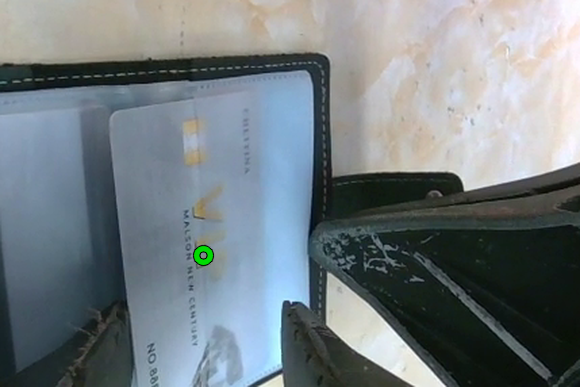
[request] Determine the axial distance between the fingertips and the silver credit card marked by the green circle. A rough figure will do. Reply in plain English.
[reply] About 0.02 m.
